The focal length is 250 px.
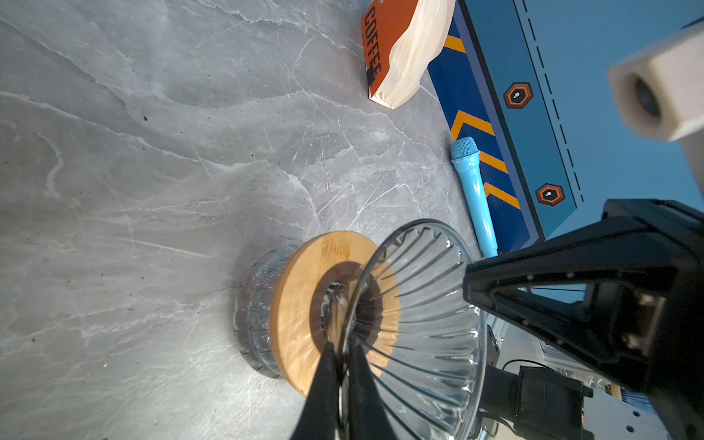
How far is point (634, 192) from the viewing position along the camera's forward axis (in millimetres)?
423

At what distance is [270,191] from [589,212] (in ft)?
1.934

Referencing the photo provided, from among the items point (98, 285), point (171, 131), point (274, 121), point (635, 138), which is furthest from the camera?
point (635, 138)

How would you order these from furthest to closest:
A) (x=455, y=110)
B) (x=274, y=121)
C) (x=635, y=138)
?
(x=455, y=110) → (x=635, y=138) → (x=274, y=121)

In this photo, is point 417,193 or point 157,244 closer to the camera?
point 157,244

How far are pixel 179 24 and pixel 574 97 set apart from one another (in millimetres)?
574

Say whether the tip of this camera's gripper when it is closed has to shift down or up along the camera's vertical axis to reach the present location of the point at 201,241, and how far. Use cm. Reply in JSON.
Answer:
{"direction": "up", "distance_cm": 3.0}

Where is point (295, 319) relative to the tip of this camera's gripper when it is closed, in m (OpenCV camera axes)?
(-0.026, 0.003, 0.042)

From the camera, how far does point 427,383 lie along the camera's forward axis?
0.147 meters

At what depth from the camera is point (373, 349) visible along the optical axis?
16.2 centimetres

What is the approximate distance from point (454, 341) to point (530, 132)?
0.492 m

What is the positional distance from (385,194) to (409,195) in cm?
5.4

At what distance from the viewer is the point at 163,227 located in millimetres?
196

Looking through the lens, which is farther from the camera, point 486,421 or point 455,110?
point 455,110

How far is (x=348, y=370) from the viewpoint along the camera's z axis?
7.9 centimetres

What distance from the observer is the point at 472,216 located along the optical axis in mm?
495

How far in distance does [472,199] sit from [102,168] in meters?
0.521

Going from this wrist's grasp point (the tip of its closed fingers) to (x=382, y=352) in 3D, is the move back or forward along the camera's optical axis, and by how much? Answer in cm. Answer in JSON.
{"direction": "forward", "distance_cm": 6.8}

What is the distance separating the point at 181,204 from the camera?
0.205m

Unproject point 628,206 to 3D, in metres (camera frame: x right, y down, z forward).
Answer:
(0.154, -0.004, 0.133)

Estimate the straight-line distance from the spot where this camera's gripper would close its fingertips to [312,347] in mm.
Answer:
50

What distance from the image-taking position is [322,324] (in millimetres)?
143

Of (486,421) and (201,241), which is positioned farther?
(486,421)

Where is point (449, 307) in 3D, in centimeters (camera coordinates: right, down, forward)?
(6.6, 5.4, 15.3)

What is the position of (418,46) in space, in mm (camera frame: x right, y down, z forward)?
(96, -201, 314)

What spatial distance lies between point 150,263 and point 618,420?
502 millimetres

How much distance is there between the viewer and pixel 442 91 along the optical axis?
54.9cm
